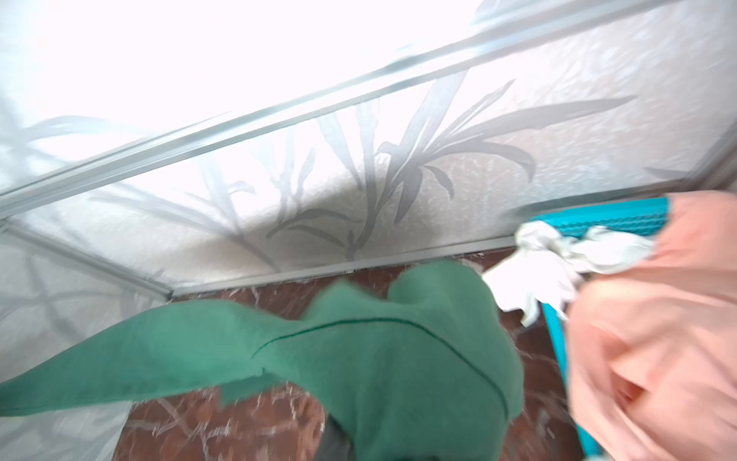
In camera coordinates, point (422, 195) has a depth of 46 cm.
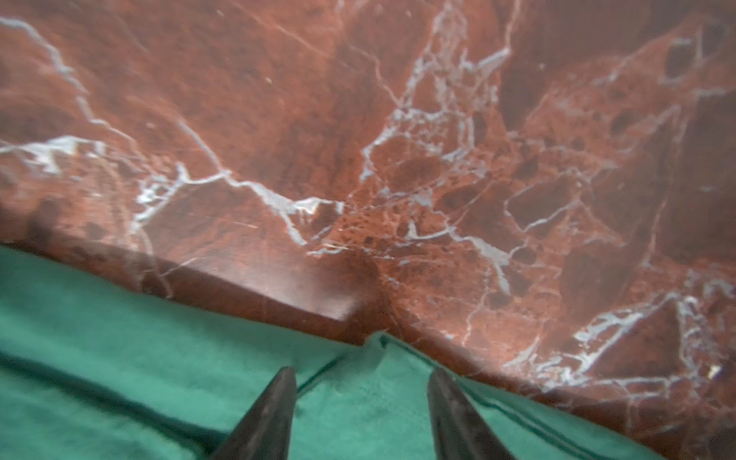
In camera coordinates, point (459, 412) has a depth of 7 cm.
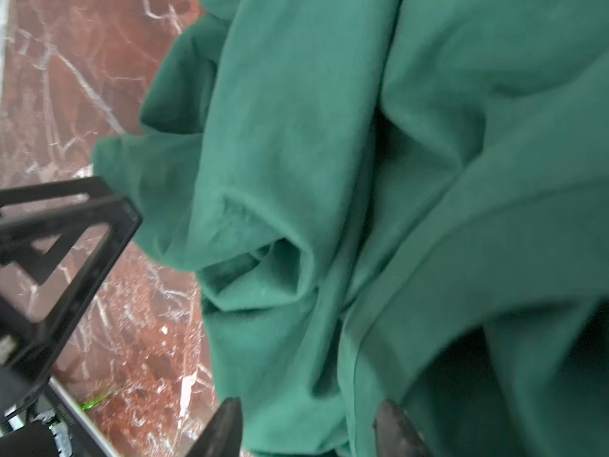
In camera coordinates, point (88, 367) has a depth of 33 cm.
